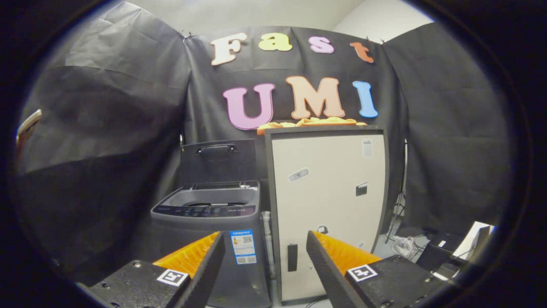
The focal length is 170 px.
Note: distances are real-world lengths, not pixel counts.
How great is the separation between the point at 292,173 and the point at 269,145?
0.091 metres

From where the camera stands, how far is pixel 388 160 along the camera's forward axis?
0.423 m

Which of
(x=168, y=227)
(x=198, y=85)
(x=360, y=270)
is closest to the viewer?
(x=360, y=270)

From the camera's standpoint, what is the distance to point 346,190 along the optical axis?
15.96 inches

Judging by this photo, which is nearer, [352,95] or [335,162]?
[335,162]

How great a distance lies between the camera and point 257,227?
0.392 metres

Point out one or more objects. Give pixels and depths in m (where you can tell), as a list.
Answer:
- washing machine (206,224): 0.373 m
- orange garment (312,123)
- cabinet (327,207): 0.401 m

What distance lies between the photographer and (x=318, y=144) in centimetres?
38.9

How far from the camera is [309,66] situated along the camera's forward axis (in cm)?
90.7

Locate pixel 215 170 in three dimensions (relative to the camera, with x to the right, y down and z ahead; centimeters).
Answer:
(-24.3, 7.7, 67.8)

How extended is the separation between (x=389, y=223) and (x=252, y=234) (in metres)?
1.218

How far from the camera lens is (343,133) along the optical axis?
0.392 m

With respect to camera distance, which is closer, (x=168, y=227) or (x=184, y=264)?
(x=184, y=264)

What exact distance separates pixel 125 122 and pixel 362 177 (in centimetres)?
80.8

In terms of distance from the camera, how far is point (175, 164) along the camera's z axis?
2.586 feet

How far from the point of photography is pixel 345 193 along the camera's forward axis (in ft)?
1.330

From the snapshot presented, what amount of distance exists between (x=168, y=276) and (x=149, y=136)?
73.7 centimetres

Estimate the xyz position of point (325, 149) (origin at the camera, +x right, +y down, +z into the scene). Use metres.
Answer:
(0.123, -0.014, 0.392)
